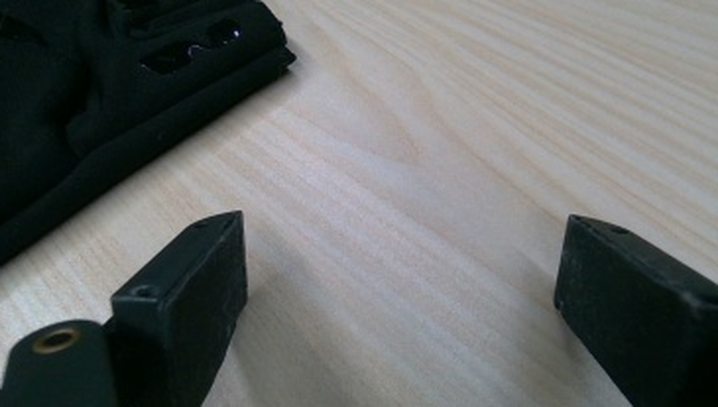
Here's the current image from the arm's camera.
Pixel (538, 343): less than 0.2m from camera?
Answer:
yes
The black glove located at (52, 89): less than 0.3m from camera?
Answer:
yes
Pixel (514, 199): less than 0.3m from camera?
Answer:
yes
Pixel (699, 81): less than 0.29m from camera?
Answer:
yes
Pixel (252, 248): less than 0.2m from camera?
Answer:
yes
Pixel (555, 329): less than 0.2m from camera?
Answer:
yes
